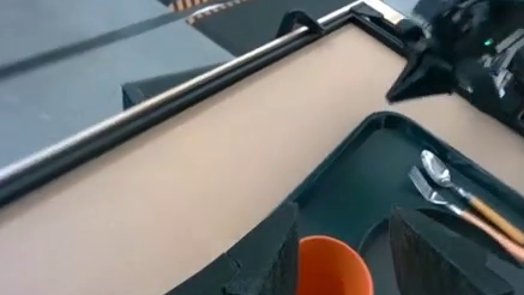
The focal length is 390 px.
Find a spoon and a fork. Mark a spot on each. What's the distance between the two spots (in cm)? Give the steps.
Spoon: pixel (435, 168), depth ≈ 63.9 cm
Fork: pixel (518, 251), depth ≈ 56.3 cm
Gap across the image ≈ 15.3 cm
Depth gap = 63.9 - 56.3 = 7.6 cm
Total distance = √(gap across the image² + depth gap²) = √(15.3² + 7.6²) = 17.1 cm
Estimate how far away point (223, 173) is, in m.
0.457
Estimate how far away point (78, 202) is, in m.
0.385
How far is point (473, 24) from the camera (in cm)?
45.0
